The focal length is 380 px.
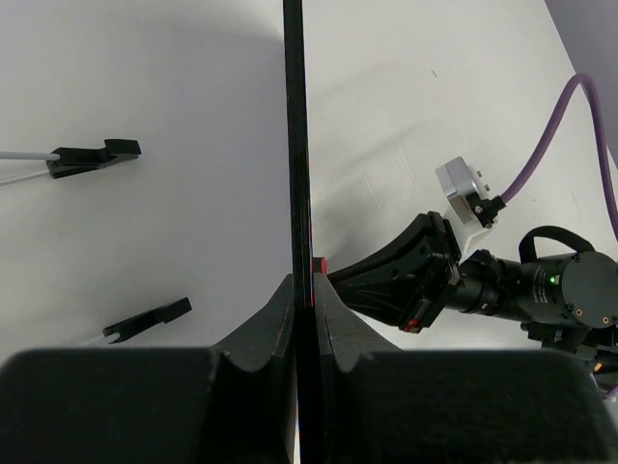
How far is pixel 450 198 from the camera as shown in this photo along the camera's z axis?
0.967 feet

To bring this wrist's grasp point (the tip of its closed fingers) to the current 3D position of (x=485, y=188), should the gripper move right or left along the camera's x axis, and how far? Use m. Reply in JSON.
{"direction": "right", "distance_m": 0.136}

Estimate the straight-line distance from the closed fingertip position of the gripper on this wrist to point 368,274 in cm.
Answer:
21.1

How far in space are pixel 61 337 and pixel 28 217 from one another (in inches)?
4.07

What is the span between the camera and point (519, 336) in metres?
0.522

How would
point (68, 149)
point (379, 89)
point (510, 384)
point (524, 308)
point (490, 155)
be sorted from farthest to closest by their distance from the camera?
point (490, 155)
point (379, 89)
point (524, 308)
point (68, 149)
point (510, 384)

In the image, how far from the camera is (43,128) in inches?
12.61

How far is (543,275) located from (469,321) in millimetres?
209

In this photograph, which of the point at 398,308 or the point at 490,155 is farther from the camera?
the point at 490,155

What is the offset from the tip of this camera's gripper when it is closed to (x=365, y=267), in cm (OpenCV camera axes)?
(5.3, 1.1, 21.0)

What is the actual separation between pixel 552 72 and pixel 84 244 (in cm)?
70.8

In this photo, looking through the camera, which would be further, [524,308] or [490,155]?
[490,155]

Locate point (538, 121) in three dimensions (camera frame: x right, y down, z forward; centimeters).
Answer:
(35.2, -18.0, 58.0)

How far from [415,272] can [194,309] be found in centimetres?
20.7

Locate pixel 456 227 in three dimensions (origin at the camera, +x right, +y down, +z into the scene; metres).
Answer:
(0.123, -0.009, 0.319)

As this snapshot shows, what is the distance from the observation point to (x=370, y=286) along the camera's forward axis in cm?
35.0

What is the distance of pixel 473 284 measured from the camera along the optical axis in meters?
0.327

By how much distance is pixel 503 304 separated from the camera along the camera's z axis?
13.25 inches

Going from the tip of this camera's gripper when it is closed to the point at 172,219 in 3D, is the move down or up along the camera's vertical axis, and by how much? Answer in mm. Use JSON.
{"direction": "up", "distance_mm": 34}

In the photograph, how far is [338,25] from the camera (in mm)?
455

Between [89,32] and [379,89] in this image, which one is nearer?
[89,32]

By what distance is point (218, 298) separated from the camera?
36.8 cm

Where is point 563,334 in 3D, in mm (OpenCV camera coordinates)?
(224, 86, 333)

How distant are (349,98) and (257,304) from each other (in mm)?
262

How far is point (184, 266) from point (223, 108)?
0.534 ft

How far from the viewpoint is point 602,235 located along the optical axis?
24.60 inches

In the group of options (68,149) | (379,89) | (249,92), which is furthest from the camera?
(379,89)
